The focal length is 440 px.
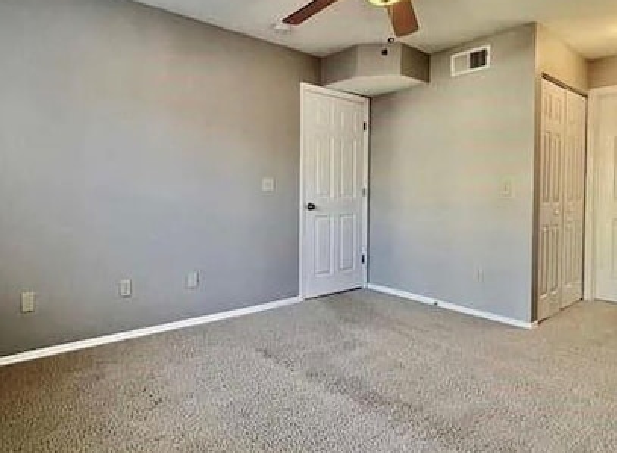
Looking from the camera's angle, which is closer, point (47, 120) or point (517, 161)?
point (47, 120)

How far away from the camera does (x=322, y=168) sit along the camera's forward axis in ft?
14.6

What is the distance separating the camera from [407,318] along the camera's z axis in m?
3.86

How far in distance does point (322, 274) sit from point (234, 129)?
1751 mm

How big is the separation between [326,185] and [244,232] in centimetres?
109

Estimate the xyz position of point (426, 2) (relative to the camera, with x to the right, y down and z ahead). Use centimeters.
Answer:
(84, -162, 308)

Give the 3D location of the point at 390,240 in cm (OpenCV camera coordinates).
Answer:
(85, 12, 475)

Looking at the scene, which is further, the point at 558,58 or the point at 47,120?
the point at 558,58

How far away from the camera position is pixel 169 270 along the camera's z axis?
342 centimetres

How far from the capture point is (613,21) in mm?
3451

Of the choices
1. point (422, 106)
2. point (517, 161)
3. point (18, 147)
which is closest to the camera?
point (18, 147)

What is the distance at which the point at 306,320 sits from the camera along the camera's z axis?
12.4 feet

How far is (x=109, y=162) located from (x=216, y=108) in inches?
39.8

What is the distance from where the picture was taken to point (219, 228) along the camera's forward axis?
3.71 m

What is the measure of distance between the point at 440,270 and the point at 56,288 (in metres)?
3.27

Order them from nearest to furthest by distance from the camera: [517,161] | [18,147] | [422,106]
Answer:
[18,147]
[517,161]
[422,106]

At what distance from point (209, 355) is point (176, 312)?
679 mm

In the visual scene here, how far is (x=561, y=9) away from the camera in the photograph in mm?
3235

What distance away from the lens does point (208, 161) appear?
358cm

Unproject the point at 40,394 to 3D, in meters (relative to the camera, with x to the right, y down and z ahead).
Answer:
(-1.44, 0.89, 2.33)

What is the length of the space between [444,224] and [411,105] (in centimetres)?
125

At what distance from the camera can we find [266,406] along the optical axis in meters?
2.31

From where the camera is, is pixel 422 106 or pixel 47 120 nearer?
pixel 47 120
